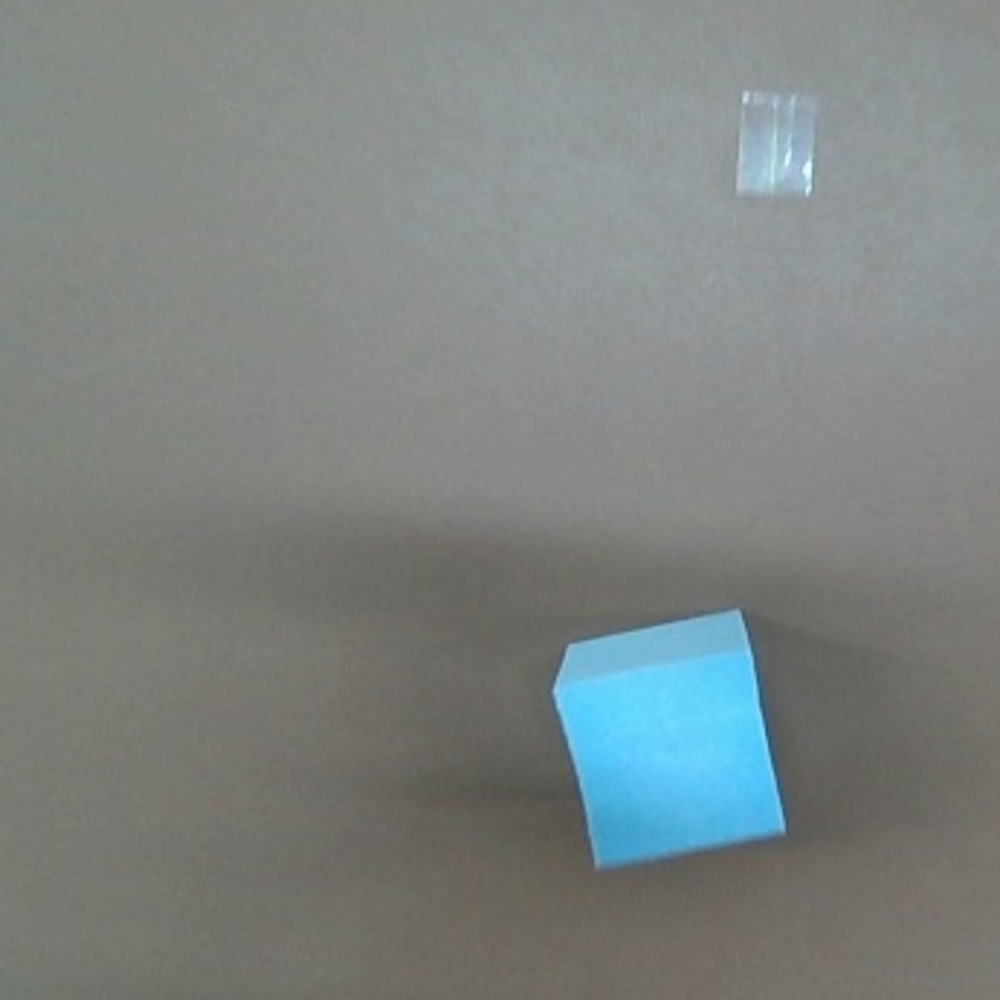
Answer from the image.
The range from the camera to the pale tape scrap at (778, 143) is 36 centimetres.
